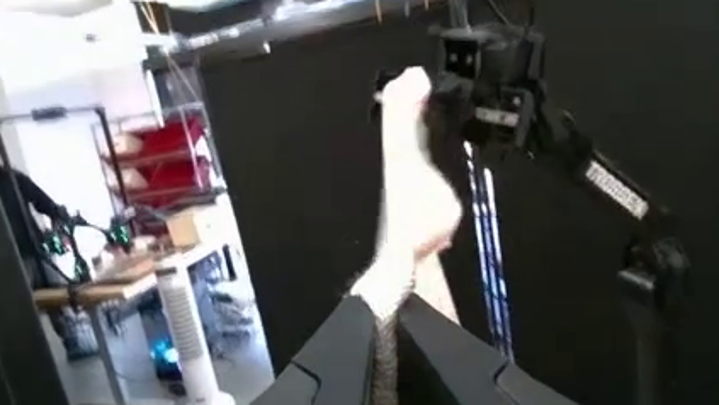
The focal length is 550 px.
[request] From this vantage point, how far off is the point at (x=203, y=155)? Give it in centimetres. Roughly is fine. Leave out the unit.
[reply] 442
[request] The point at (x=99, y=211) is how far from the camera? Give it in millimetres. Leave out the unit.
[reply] 4128
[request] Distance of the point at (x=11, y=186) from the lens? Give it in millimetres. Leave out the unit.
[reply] 3531
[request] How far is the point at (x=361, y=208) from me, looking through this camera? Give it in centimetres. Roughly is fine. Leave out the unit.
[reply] 168
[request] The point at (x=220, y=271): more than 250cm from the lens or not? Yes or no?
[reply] Yes.
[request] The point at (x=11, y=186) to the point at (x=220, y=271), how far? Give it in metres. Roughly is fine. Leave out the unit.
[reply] 1.79
